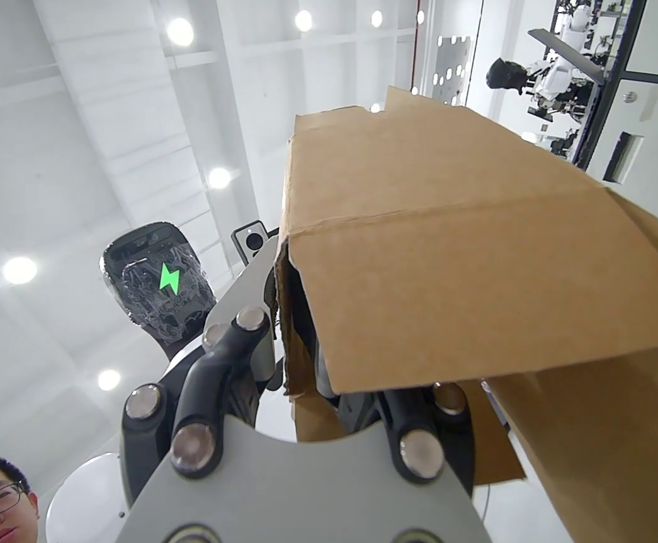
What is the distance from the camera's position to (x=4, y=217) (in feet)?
7.89

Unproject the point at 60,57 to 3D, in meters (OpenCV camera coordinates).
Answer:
(-2.299, -1.820, 2.195)

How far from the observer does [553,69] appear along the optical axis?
5.297ft

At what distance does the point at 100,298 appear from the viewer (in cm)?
326.3

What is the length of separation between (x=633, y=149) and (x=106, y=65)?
12.162 ft

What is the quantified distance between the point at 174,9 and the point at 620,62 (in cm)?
451.0

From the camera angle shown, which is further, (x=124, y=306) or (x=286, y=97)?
(x=286, y=97)

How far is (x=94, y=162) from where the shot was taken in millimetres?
2826

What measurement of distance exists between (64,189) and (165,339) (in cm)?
332.3

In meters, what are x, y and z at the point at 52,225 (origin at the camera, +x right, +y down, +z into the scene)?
(-2.710, -0.431, 2.720)

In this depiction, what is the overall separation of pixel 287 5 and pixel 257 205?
122.34 inches

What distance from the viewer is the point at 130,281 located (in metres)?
0.47

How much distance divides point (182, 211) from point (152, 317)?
3573 millimetres

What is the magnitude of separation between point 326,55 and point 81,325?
18.023ft

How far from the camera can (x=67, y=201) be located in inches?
108.57

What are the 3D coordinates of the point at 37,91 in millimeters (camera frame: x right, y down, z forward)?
(-2583, -1579, 2285)

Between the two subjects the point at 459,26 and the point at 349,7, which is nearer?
the point at 349,7

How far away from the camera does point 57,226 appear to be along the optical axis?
276.0 centimetres

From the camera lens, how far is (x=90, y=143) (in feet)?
8.99

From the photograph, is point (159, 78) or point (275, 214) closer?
point (159, 78)

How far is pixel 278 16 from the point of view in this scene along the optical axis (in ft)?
13.43

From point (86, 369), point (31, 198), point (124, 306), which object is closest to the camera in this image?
point (124, 306)

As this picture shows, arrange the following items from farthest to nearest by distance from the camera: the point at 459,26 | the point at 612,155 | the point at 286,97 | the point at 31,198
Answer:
the point at 459,26 > the point at 286,97 > the point at 31,198 > the point at 612,155
